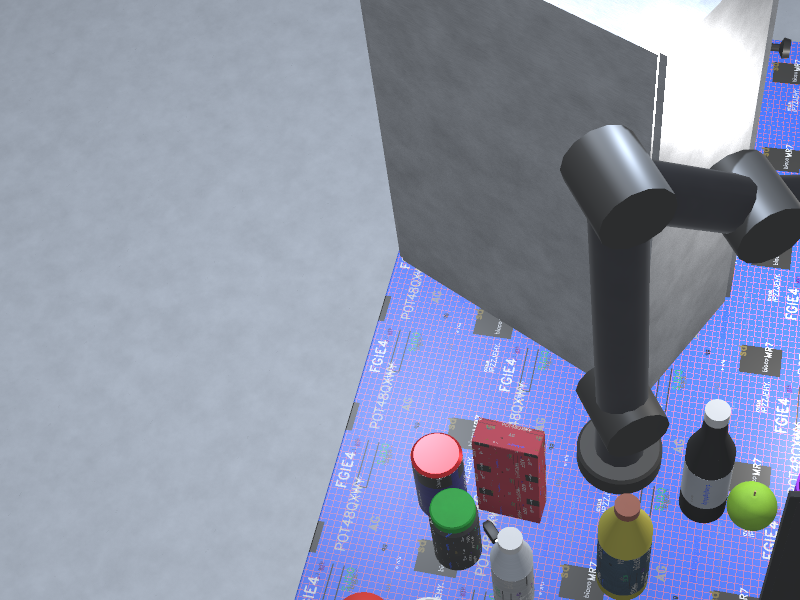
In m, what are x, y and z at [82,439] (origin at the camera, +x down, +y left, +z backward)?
(0.287, 0.652, -2.815)

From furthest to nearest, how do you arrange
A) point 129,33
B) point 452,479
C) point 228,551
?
1. point 129,33
2. point 228,551
3. point 452,479

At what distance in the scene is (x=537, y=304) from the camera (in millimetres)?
1880

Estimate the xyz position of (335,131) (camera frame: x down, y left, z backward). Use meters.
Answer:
(-0.400, 0.153, -3.257)

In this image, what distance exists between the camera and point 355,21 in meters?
3.475

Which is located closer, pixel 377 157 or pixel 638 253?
pixel 638 253

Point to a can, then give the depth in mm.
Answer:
(436,467), 1717 mm

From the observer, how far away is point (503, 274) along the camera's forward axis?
1.888 metres

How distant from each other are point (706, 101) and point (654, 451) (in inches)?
20.03

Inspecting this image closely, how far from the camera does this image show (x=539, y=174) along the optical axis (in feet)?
5.429

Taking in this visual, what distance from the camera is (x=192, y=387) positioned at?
286.5 cm

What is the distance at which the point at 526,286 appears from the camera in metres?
1.867

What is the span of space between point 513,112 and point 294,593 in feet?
4.195

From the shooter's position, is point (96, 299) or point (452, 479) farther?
point (96, 299)

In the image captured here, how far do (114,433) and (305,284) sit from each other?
52.1 cm

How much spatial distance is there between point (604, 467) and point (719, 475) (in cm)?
17.3

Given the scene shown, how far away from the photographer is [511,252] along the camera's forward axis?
183.1cm

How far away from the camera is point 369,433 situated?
6.225 feet
